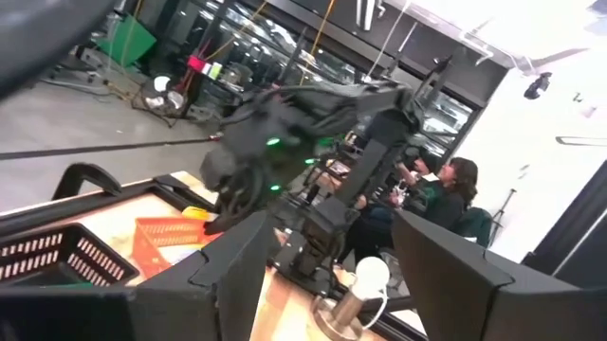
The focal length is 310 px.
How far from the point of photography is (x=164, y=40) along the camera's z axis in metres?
4.453

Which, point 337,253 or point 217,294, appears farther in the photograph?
point 337,253

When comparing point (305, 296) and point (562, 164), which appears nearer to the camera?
point (305, 296)

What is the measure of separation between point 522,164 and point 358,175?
13.466ft

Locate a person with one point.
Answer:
(446, 190)

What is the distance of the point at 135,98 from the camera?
13.022 ft

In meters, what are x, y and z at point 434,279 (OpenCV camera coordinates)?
(0.034, 0.028, 0.080)

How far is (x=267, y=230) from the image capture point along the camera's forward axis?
105mm

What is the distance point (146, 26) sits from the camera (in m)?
4.430

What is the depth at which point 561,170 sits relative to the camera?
357.2cm

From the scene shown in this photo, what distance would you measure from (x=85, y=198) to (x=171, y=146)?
317.7 centimetres

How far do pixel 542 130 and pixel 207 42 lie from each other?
4577 mm

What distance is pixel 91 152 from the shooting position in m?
2.413

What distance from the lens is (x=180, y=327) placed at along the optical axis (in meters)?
0.047

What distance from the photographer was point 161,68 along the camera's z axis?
4.518 meters

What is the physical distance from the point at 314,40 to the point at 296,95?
4345 mm

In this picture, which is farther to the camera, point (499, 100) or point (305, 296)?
point (499, 100)

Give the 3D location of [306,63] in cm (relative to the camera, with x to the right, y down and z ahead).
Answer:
(1.8, -157.4, 440.7)
